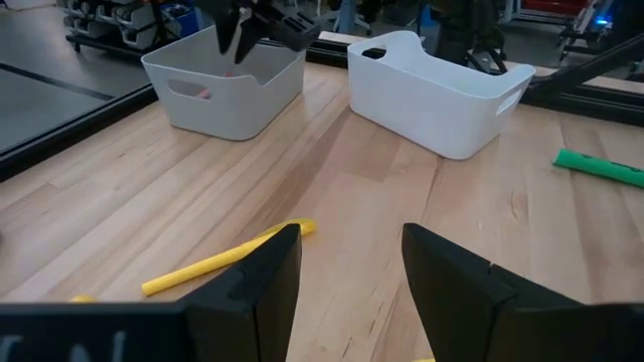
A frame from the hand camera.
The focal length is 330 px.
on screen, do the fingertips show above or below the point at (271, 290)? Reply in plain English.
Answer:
The fingertips appear above the point at (271, 290) in the picture.
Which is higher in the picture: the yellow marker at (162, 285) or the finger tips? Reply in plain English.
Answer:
In the picture, the finger tips appear higher than the yellow marker at (162, 285).
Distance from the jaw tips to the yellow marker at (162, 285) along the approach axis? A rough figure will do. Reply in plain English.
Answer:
I'd say 4 in.
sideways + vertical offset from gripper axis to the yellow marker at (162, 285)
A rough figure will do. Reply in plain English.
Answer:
Move 5 in left and 4 in down.
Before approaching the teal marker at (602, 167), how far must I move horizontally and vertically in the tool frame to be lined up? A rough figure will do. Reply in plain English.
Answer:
Move the gripper 11 in right and 2 in down.
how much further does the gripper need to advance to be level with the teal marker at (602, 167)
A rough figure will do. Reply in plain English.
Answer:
That'd be 9 in.
